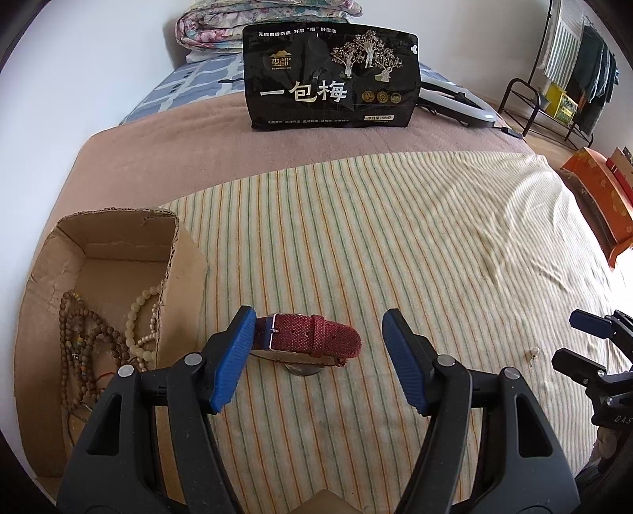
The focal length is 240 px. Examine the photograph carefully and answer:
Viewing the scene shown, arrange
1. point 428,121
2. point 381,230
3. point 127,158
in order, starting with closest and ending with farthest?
point 381,230
point 127,158
point 428,121

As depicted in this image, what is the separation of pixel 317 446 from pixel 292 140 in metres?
0.31

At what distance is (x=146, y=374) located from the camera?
0.06 meters

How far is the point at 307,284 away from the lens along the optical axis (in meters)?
0.18

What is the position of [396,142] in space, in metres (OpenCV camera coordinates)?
(0.106, -0.145, 0.295)

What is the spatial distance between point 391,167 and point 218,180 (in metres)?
0.19

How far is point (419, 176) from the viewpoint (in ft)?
0.82

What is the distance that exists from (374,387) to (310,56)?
0.35m

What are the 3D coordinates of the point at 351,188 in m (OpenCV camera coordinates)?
(0.033, -0.061, 0.234)

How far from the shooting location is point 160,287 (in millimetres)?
157

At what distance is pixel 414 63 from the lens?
24.5cm

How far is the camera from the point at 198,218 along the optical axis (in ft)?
0.69

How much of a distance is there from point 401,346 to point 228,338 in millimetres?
69

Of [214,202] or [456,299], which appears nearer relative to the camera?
[456,299]

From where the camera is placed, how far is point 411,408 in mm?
130

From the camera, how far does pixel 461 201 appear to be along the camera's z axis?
23.2cm

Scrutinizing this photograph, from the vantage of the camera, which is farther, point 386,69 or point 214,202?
point 386,69

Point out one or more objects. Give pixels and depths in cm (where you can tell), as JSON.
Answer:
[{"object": "striped cloth", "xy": [395, 246], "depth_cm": 19.9}, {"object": "red-strap watch", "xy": [313, 339], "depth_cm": 10.9}, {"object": "cardboard box", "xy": [184, 252], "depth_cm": 13.1}, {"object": "orange box", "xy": [601, 197]}, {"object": "black snack bag", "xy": [329, 77], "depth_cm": 25.6}, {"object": "clothes rack", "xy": [570, 76]}]
